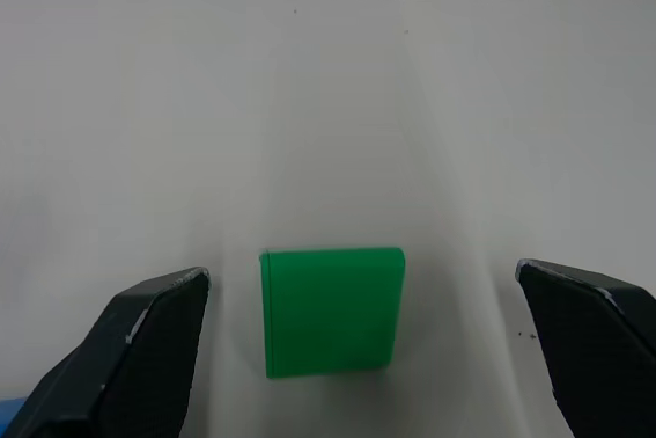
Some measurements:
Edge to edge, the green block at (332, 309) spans 0.031m.
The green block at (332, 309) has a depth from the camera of 0.100m.
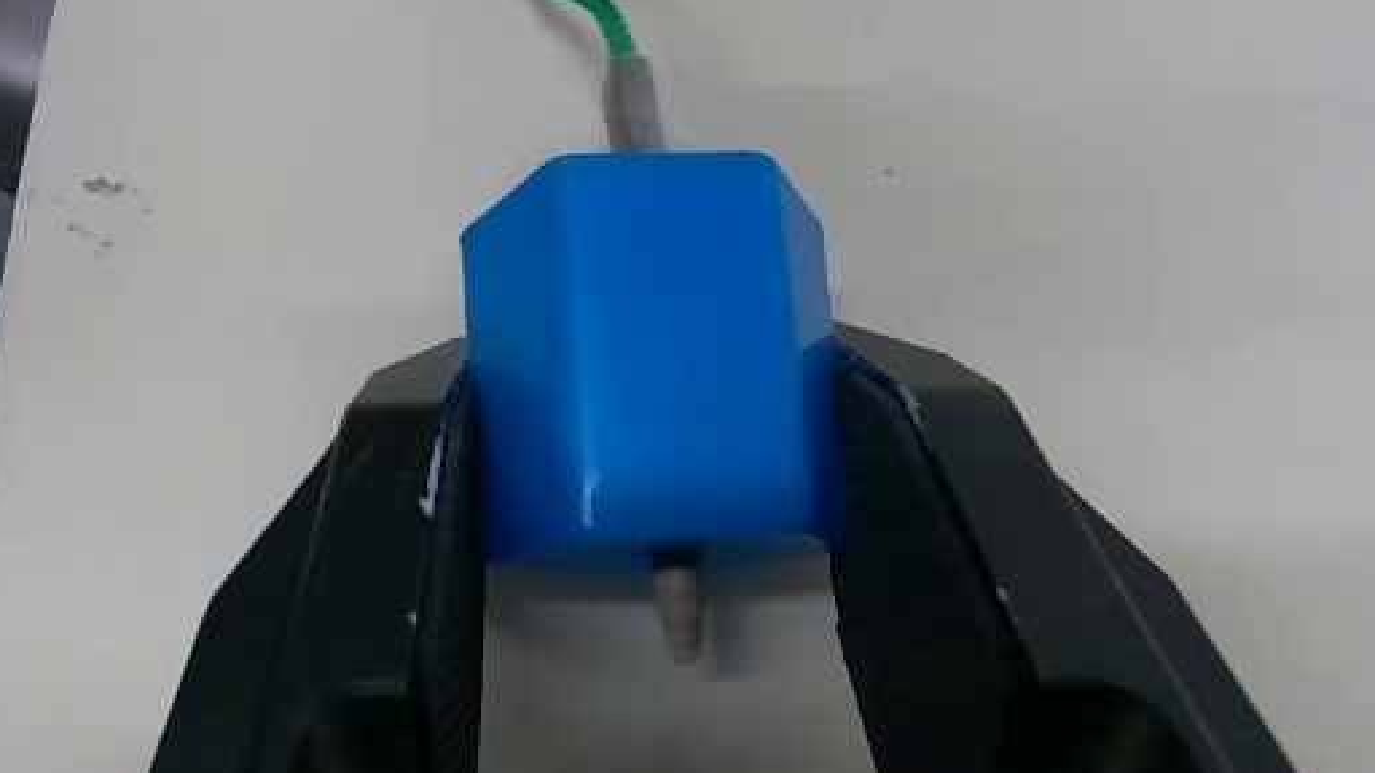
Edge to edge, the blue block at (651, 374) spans 0.030m.
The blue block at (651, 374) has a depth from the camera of 0.078m.
